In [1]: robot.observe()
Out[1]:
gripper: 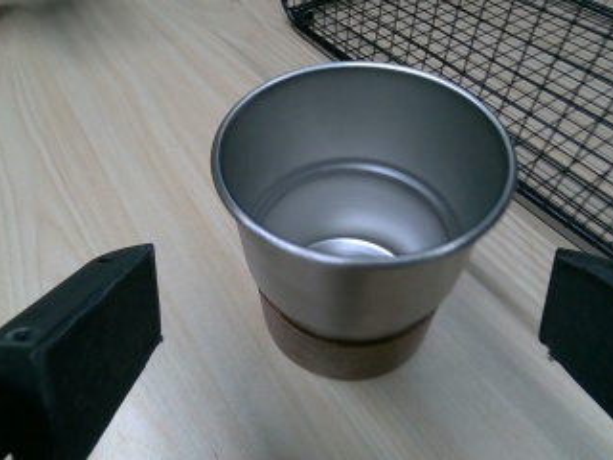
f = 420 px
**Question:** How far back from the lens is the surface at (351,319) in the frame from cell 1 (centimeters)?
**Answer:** That's 11.1 cm.

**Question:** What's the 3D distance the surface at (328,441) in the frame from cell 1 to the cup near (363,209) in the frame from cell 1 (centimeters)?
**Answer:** It comes to 8.9 cm.

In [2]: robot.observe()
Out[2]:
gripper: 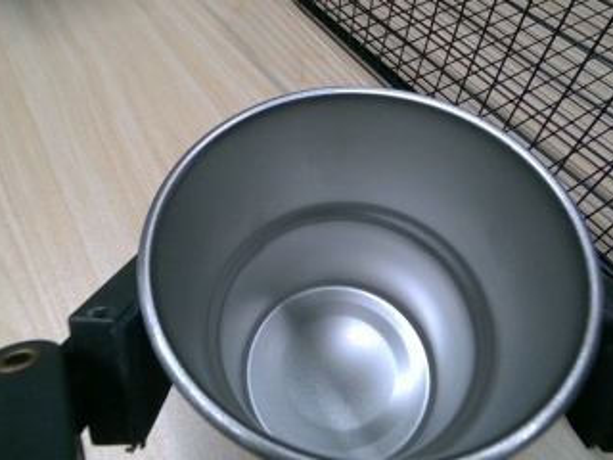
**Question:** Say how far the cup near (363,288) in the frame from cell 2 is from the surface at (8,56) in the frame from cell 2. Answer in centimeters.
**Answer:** Roughly 25.3 cm.

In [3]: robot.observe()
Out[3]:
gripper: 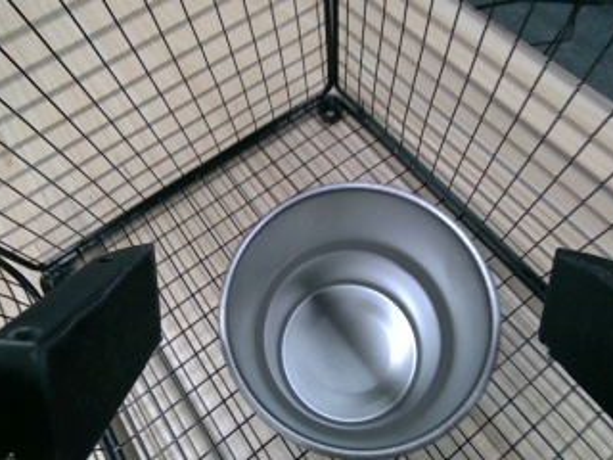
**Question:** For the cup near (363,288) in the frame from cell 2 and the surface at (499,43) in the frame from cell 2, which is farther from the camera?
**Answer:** Looks like the surface at (499,43) in the frame from cell 2.

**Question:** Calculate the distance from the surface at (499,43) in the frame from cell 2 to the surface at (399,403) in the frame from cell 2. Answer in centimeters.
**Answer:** Around 22.2 cm.

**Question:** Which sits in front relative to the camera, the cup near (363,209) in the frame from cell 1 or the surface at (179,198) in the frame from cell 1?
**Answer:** That's the cup near (363,209) in the frame from cell 1.

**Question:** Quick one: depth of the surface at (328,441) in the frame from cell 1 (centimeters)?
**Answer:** 14.1 cm.

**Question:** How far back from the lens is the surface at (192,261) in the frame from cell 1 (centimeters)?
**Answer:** Looks like 18.9 cm.

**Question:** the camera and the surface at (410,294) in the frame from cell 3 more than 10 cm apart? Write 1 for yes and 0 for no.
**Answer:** 1

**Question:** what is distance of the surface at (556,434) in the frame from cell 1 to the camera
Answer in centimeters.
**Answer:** Around 14.1 cm.

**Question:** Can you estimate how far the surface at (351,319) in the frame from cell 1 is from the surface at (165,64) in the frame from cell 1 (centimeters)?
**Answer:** About 25.5 cm.

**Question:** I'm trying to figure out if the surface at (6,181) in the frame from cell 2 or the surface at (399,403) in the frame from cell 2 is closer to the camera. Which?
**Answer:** The surface at (399,403) in the frame from cell 2 is closer to the camera.

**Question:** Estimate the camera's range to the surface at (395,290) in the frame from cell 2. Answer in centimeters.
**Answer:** About 11.2 cm.

